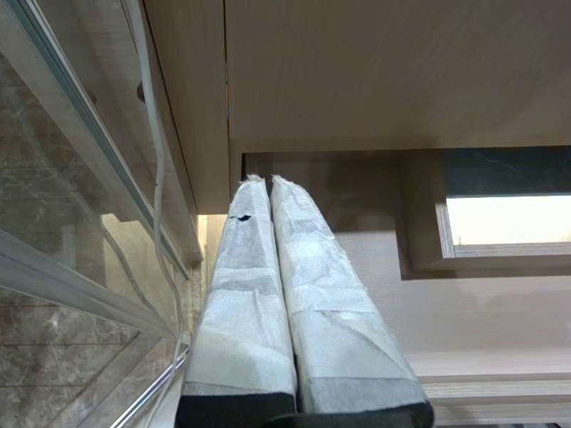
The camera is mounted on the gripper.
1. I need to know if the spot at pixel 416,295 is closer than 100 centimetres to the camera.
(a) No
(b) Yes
b
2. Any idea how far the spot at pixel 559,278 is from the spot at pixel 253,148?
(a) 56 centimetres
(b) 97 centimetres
a
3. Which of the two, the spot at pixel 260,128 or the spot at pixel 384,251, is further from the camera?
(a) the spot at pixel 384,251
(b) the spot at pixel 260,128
a
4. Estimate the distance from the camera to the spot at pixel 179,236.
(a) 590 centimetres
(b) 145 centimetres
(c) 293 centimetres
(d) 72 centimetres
d
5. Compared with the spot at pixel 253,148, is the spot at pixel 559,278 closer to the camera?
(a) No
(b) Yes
a
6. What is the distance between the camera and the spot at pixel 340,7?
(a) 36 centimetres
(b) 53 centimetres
a
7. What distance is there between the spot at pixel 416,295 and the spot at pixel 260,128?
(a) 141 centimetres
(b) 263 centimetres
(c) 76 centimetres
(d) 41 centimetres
d
